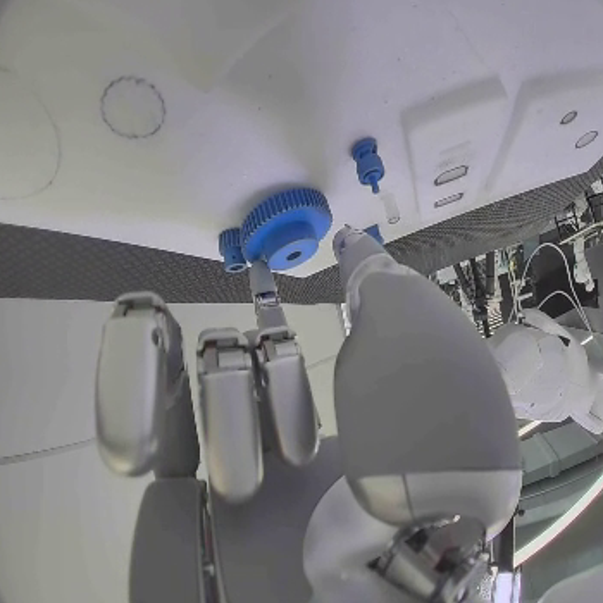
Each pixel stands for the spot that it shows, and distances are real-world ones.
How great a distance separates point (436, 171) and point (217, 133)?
12.3cm

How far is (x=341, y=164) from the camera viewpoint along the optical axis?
11.7cm

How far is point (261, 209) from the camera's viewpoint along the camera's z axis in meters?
0.13

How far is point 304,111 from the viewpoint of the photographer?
0.08 m

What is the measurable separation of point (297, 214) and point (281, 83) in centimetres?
6.6

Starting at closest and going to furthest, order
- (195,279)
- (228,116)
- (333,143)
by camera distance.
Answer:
1. (228,116)
2. (333,143)
3. (195,279)

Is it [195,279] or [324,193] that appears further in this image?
[195,279]

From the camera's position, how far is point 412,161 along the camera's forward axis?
112 mm

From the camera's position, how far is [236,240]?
154 mm

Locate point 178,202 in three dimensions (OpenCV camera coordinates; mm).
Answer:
(-67, -42, 113)

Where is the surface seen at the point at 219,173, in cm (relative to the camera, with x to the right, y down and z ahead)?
(-4.0, -4.9, 10.3)

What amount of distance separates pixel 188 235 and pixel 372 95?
0.428 ft

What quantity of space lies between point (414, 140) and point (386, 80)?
3.5 cm

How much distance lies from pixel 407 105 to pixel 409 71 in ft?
0.06

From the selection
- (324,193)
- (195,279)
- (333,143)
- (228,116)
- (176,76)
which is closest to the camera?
(176,76)

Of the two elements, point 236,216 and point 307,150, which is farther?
point 236,216

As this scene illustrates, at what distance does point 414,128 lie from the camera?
8.9 centimetres

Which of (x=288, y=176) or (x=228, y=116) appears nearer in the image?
(x=228, y=116)

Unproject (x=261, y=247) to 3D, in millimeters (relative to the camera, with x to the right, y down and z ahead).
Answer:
(-26, -27, 145)

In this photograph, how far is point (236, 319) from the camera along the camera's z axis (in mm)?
968

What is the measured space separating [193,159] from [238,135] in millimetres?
22

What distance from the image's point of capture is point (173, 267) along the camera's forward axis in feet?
0.65

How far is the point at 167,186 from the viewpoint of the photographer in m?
0.10
